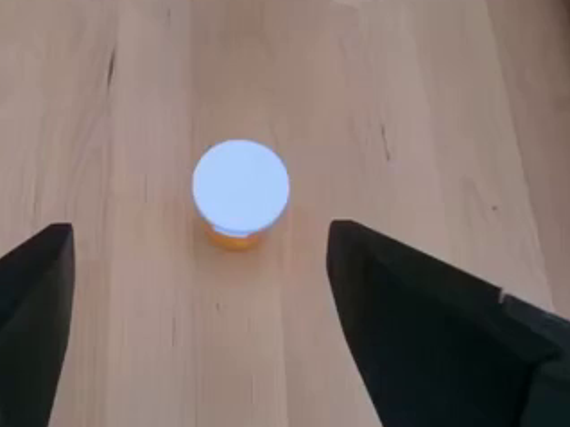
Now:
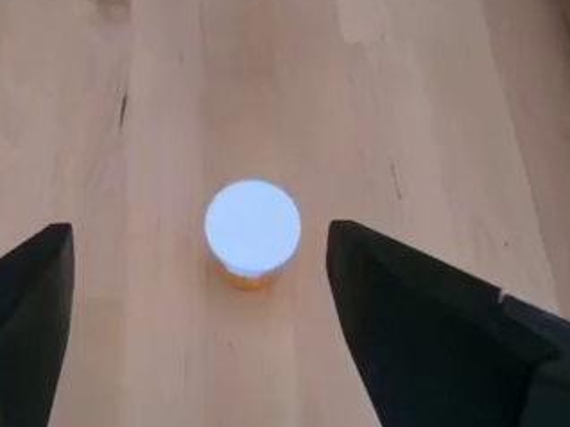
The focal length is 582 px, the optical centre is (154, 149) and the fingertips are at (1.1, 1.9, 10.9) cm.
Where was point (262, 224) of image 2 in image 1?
[250, 182]
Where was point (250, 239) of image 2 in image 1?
[238, 198]
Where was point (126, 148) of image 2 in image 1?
[113, 111]
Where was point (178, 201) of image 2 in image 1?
[165, 163]
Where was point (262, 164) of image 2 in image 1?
[251, 125]
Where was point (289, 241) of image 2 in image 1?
[277, 200]
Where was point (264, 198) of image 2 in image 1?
[252, 157]
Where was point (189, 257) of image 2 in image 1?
[176, 218]
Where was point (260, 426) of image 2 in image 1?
[246, 385]
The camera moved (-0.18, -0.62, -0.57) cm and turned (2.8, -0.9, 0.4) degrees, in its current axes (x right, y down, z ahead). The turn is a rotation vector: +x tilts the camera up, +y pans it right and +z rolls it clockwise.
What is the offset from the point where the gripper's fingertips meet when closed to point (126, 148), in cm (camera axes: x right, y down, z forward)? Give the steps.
In image 1: (113, 111)
Lens distortion: small
With the camera's turn undone = (113, 111) rotated by (-2.8, 0.9, -0.4) degrees = (122, 140)
Shift in y = 140 − 148 = -8 px, too small to triangulate
Estimated depth ≈ 37.3 cm
Right of the camera = (x − centre x) × depth / focal length = (126 − 154) × 37.3 / 582 = -1.8 cm
Down from the camera = (y − centre y) × depth / focal length = (148 − 149) × 37.3 / 582 = -0.1 cm
Offset = (right, down, depth) − fingertips = (-1.8, -0.1, 37.3) − (1.1, 1.9, 10.9) = (-2.9, -2.0, 26.4) cm
Between the fingers? no
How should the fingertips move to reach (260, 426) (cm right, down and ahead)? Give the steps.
In image 1: (246, 385)
Lens distortion: small
With the camera's turn undone = (246, 385) rotated by (-2.8, 0.9, -0.4) degrees = (259, 419)
Shift in y = 419 − 426 = -7 px, too small to triangulate
Estimated depth ≈ 30.1 cm
Right of the camera = (x − centre x) × depth / focal length = (260 − 154) × 30.1 / 582 = 5.5 cm
Down from the camera = (y − centre y) × depth / focal length = (426 − 149) × 30.1 / 582 = 14.3 cm
Offset = (right, down, depth) − fingertips = (5.5, 14.3, 30.1) − (1.1, 1.9, 10.9) = (4.4, 12.4, 19.2) cm
Between the fingers? no
